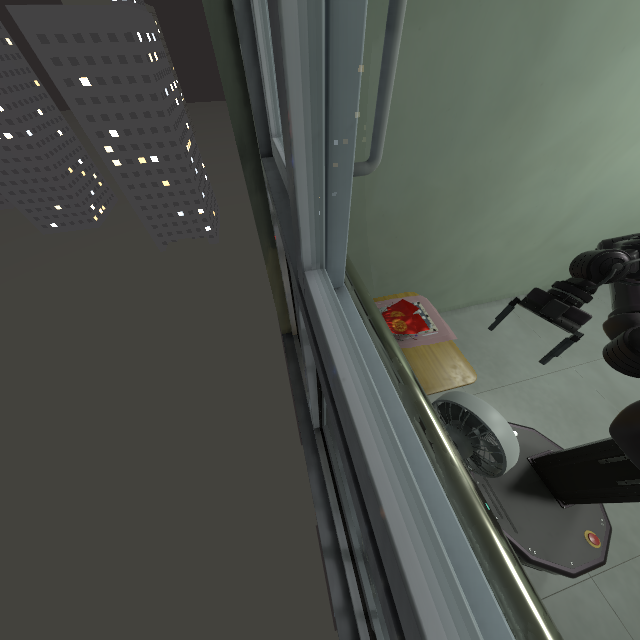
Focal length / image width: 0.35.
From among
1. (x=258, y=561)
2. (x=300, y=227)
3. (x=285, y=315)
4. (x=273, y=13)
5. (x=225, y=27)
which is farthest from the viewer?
(x=258, y=561)

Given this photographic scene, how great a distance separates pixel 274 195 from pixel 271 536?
4493.6 cm

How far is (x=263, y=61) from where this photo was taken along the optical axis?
0.58 meters

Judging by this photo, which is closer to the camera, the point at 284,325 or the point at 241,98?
the point at 241,98

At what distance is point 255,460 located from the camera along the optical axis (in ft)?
135.40

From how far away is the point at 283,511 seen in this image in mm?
34444

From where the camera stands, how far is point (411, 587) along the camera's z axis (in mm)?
126

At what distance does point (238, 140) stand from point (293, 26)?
30.95 inches

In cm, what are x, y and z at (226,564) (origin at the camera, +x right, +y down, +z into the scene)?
(-1328.1, 3472.9, 3316.2)

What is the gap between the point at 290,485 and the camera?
35.12 meters

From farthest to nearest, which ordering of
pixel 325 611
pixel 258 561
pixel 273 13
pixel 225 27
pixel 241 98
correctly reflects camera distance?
pixel 258 561, pixel 325 611, pixel 241 98, pixel 225 27, pixel 273 13

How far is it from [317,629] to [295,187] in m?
48.79

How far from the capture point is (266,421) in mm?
42562

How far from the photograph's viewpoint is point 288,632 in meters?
29.29

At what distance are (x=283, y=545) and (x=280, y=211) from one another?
4778.2cm

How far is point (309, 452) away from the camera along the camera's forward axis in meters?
1.15

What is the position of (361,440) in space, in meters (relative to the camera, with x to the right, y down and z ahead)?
(0.031, 0.089, 0.172)

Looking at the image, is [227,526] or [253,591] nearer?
[253,591]

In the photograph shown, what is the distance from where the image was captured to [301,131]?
0.19m

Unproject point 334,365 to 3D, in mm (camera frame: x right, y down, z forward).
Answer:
(13, 41, 212)

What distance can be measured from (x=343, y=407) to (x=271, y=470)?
148.838ft

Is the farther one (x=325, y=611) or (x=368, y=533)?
(x=325, y=611)

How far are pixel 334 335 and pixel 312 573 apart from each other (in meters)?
47.78
